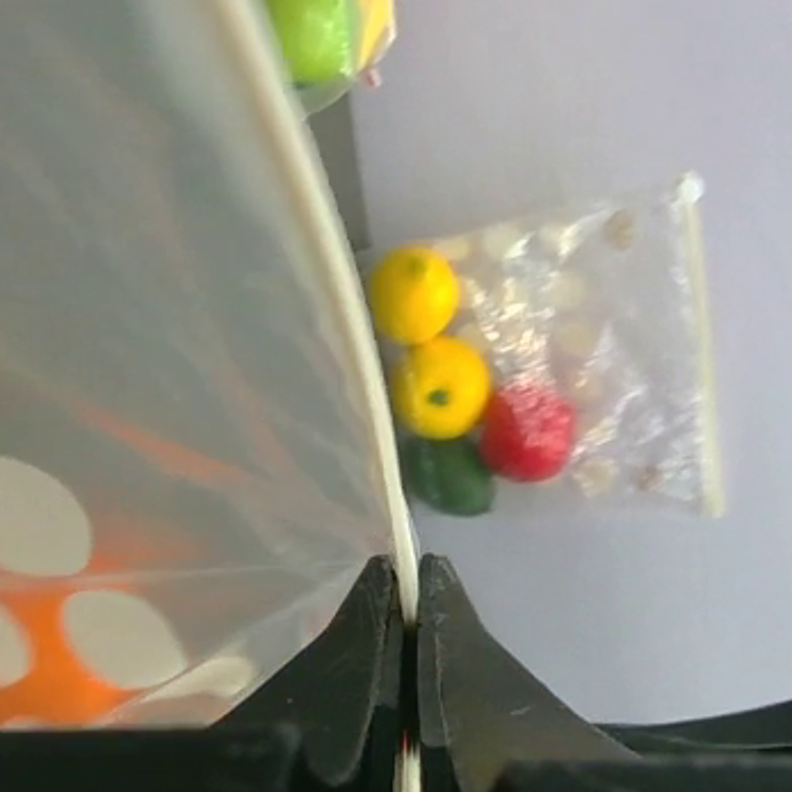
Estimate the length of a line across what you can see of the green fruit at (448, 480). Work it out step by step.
True size ≈ 5.9 cm
Edges: (448, 441), (448, 514)
Size in pixels = 514 − 441 = 73 px
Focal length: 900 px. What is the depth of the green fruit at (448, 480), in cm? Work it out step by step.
Distance from the camera = focal length × true size ÷ size in pixels = 900 × 5.9 ÷ 73 = 72.7 cm
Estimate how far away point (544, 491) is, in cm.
72.9
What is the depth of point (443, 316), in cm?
66.2
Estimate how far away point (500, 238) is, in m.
0.655
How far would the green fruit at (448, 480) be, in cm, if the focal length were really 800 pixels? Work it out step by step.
Distance from the camera = focal length × true size ÷ size in pixels = 800 × 5.9 ÷ 73 = 64.7 cm
